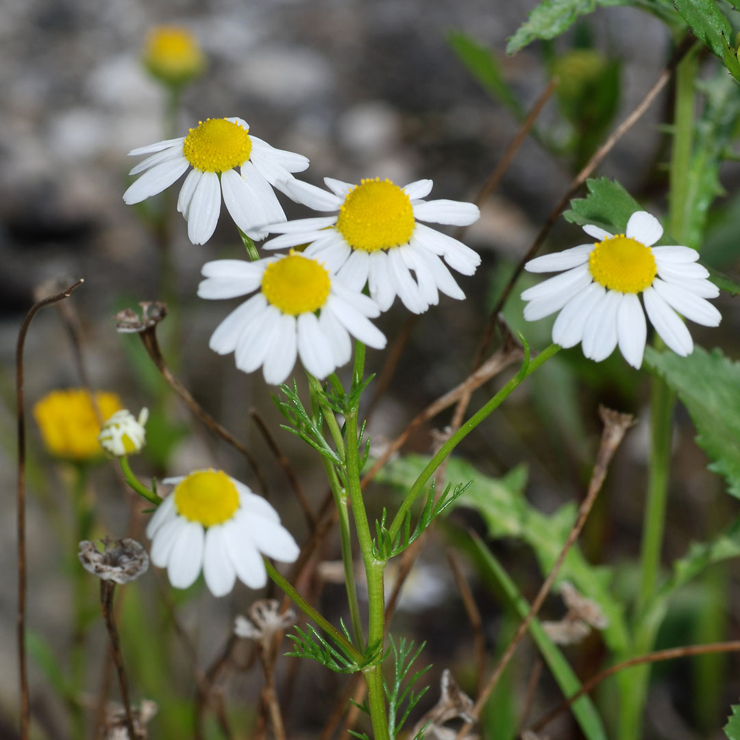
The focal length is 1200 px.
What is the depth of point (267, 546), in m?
0.124
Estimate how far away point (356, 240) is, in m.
0.133
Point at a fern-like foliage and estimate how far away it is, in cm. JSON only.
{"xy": [423, 521], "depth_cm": 13.8}
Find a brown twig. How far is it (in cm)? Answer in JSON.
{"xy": [193, 404], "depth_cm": 15.7}
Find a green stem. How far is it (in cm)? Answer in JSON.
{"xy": [464, 433], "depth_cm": 13.2}
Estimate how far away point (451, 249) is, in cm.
13.7
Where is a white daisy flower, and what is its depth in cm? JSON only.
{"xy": [382, 238], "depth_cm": 13.3}
